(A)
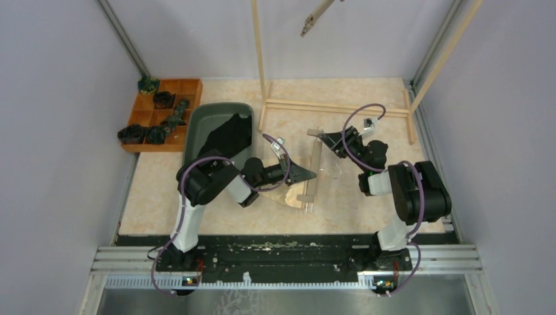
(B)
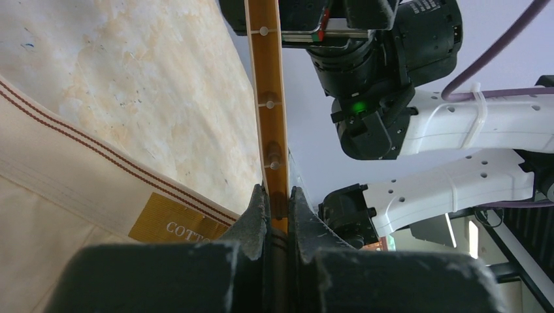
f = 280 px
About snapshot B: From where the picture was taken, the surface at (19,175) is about 0.12 metres away.
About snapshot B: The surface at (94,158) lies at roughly 0.15 metres from the camera.
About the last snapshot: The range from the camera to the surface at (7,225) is 0.12 metres.
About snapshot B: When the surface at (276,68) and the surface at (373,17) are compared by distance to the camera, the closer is the surface at (276,68).
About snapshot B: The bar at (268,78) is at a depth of 0.10 metres.
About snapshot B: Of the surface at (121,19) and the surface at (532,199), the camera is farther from the surface at (532,199).
